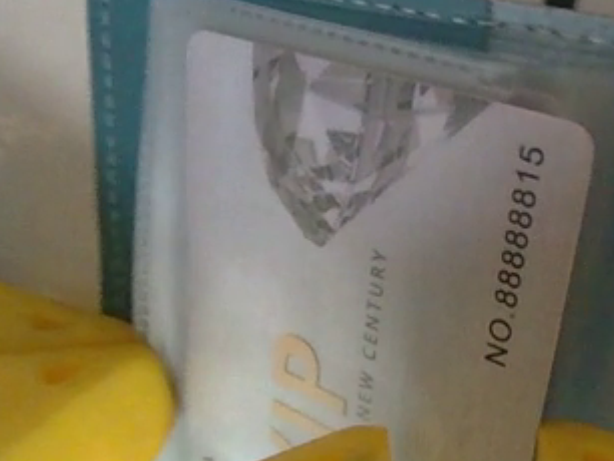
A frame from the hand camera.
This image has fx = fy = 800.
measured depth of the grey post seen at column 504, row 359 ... not found
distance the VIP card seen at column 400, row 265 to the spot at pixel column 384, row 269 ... 0.2 cm
